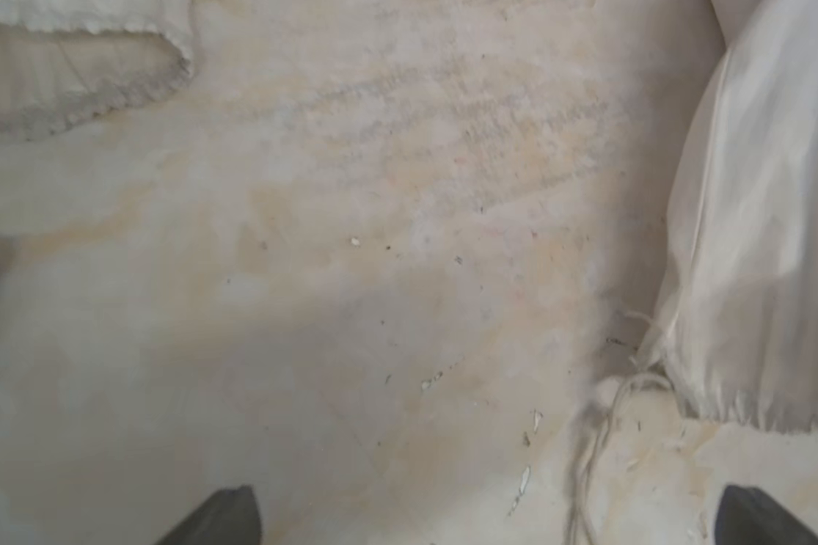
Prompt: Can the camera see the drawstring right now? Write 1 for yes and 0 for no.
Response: 1

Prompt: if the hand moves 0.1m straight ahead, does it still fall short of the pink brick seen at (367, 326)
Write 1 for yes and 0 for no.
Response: Not visible

